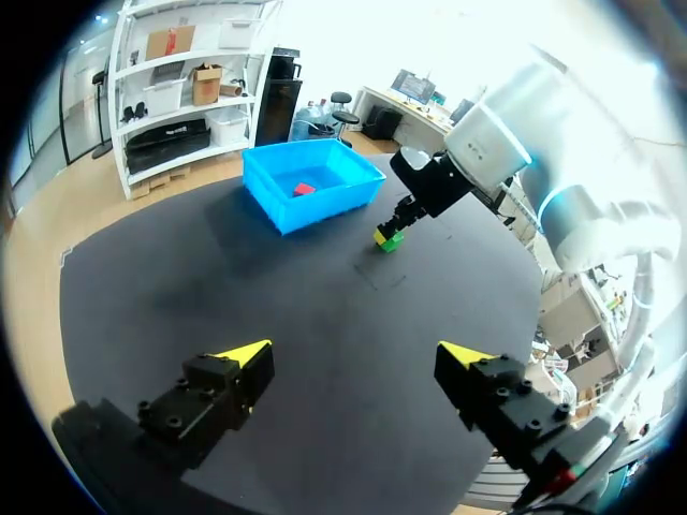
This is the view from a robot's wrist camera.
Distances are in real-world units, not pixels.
Between the point at (418,189) and the point at (325,201), the distance is 14.4 cm.
The estimated depth of the point at (505,127) from the camera is 16.9 cm.
Checking the point at (286,182) against the point at (219,129), the farther from the camera turns out to be the point at (219,129).
Comparing how far the point at (208,141) and the point at (384,324) are from the camera, the nearer is the point at (384,324).
Between the point at (325,201) and the point at (418,189), the one closer to the camera is the point at (418,189).
